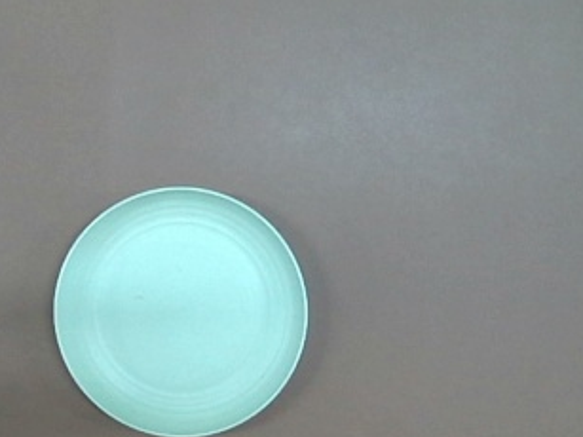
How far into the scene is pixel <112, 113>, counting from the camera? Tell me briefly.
Its depth is about 649 millimetres.
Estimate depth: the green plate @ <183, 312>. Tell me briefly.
Roughly 654 millimetres.
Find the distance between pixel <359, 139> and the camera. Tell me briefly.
The depth is 664 millimetres.
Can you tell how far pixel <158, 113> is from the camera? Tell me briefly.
Depth: 651 millimetres.
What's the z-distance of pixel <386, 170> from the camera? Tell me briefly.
I'd estimate 667 millimetres.
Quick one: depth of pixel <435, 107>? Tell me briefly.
Around 668 millimetres.
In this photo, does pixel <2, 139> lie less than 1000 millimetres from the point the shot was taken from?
Yes
